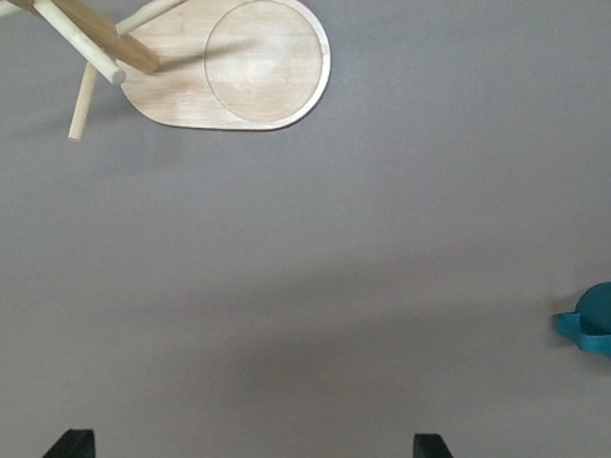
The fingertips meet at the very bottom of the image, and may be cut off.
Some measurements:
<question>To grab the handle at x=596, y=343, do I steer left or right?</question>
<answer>right</answer>
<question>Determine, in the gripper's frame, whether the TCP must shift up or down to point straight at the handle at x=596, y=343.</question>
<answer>down</answer>
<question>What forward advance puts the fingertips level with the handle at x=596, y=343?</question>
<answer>330 millimetres</answer>
